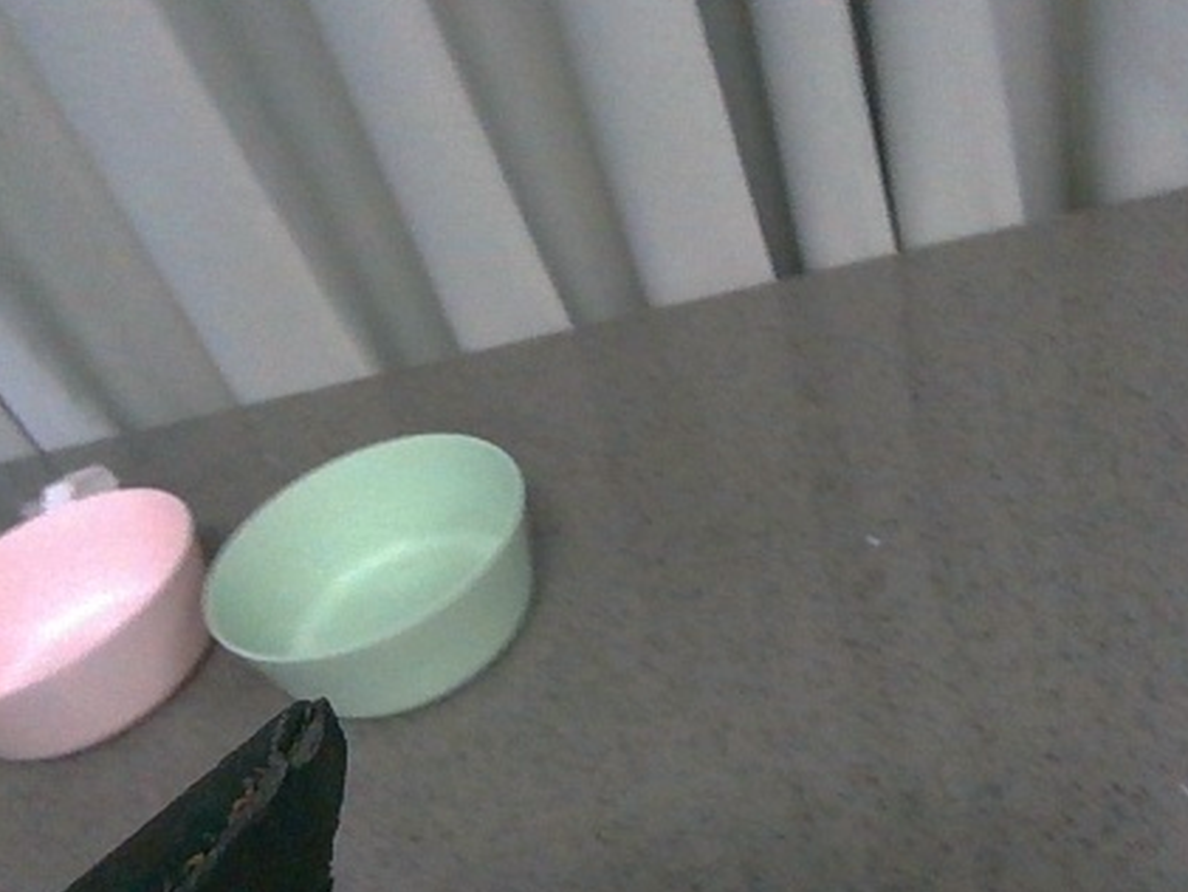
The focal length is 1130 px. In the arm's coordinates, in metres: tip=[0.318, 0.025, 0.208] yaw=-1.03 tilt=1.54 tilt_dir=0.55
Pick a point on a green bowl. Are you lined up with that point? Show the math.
Green bowl: pixel (368, 574)
Spot straight below the gripper: below the image
Error right in the image ≈ -0.182 m
Error up in the image ≈ 0.301 m
Image right, in the arm's axes = (cos(yaw), sin(yaw)) = (cos(-1.03), sin(-1.03)) = (0.515, -0.857)
Image up, in the arm's axes = (-sin(yaw), cos(yaw)) = (0.857, 0.515)
Move = error right * image right + error up * image up = -0.182 * (0.515, -0.857) + 0.301 * (0.857, 0.515) = (0.164, 0.311) m
Target = tip + move = (0.318, 0.025) + (0.164, 0.311) = (0.482, 0.336) m
Length of the move = sqrt(0.164^2 + 0.311^2) = 0.352 m
Lined up (within 0.02 m)? 0.352 >= 0.02, so no
